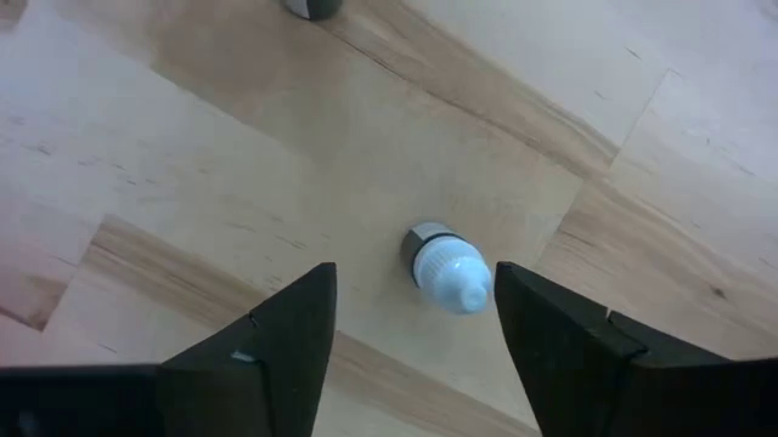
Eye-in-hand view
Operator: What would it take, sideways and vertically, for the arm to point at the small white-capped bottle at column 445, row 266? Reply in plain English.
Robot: Needs 0.1 inches right and 0.4 inches up to point at the small white-capped bottle at column 445, row 266.
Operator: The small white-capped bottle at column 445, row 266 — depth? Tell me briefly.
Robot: Around 3.8 inches.
